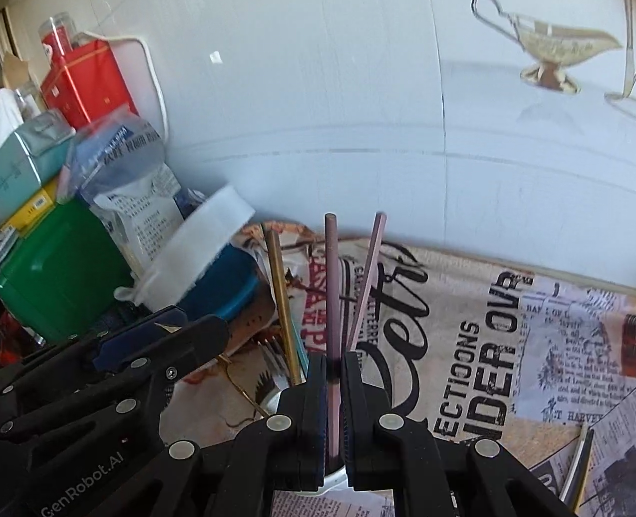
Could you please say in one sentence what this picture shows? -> A black robotic gripper is closed around a thin upright stick on a cluttered surface with a newspaper-style print covering.
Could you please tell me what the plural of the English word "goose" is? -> Geese
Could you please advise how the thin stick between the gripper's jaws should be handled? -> Hold it gently and lift it straight up so it doesn't snap or knock the other sticks.
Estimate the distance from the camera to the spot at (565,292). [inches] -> 9.9
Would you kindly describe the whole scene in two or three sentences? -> A black gripper reaches in from the bottom of the view, with its jaws around a slim pinkish-brown stick that stands among other sticks in a container. Behind it is a covering printed with newspaper-style text, and a pale wall decorated with a picture of a sauce boat. On the left is a jumble of items, including something green, a red box, a plastic packet and a white plastic-looking item.
